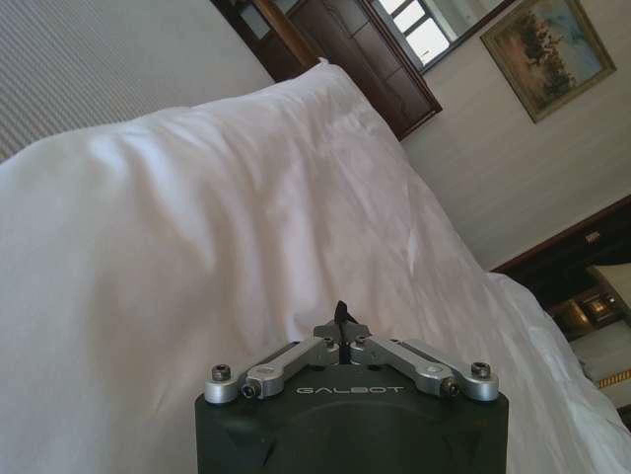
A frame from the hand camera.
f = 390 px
Prompt: From the camera's point of view, is pixel x=29, y=355 more than 4.9 cm away?
Response: Yes.

Prompt: Find the real distance, not the image one, between pixel x=613, y=243 and pixel x=29, y=355. Tell me briefly.
Response: It's about 391.3 cm.

Prompt: Distance of pixel x=613, y=243 from the lens? Tell me briefly.
Response: About 313.4 cm from the camera.

